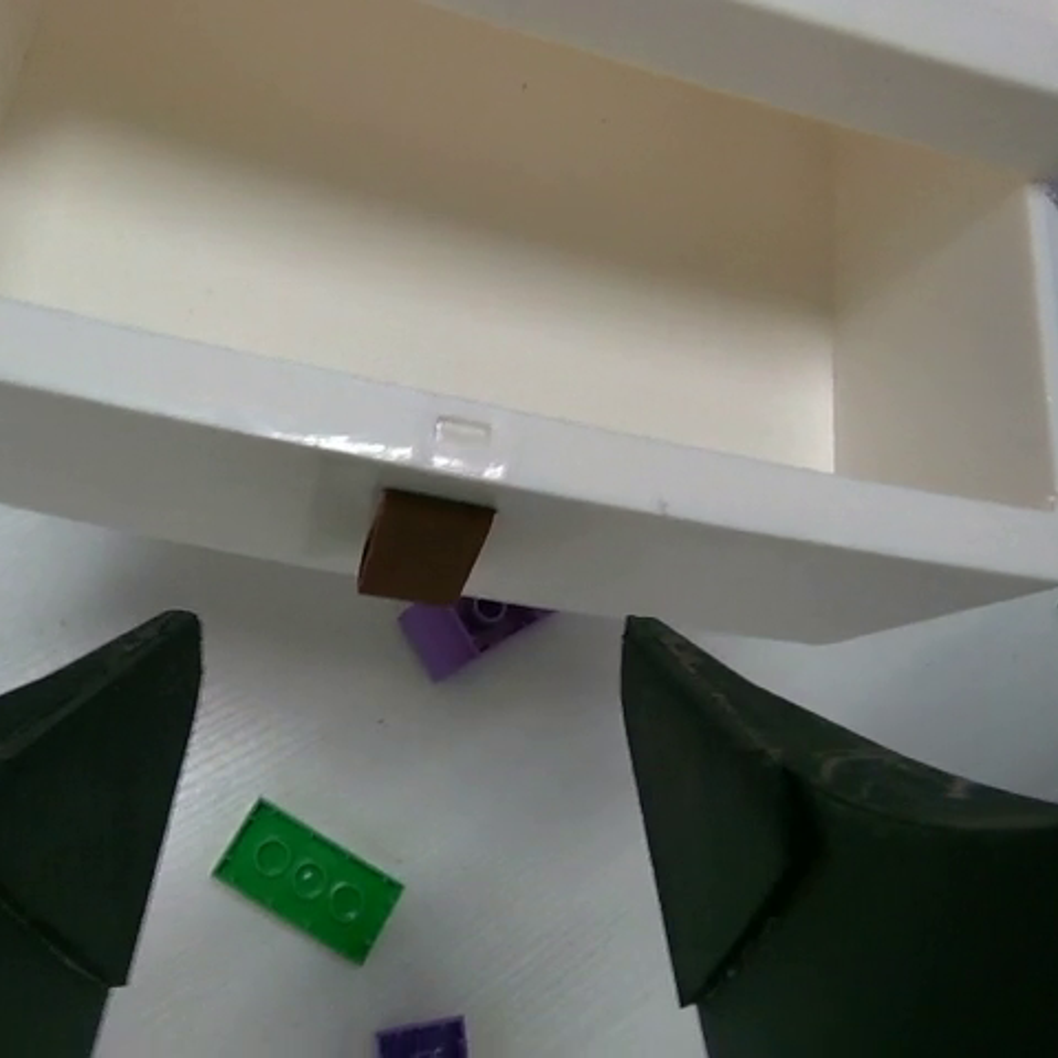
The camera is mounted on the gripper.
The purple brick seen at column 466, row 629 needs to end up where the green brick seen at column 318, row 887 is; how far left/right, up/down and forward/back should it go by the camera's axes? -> Left 5.5cm; down 9.2cm; back 2.3cm
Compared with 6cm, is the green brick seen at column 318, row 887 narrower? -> Yep
